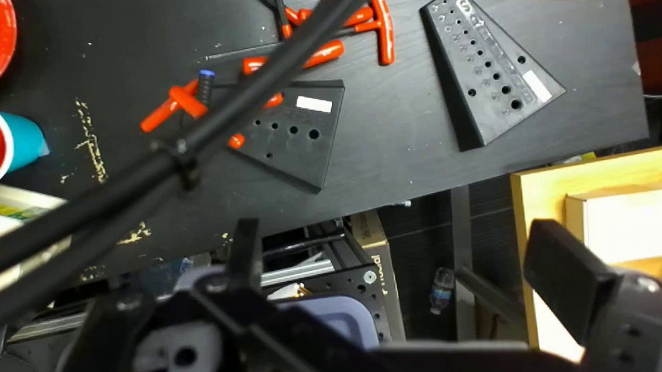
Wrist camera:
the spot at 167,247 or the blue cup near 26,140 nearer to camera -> the blue cup near 26,140
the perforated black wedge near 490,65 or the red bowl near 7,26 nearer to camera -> the red bowl
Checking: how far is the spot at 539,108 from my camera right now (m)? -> 0.647 m
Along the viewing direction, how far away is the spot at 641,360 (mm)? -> 88 mm
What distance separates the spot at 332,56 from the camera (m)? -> 0.633 m
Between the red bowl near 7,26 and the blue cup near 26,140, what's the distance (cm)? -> 12.9 cm
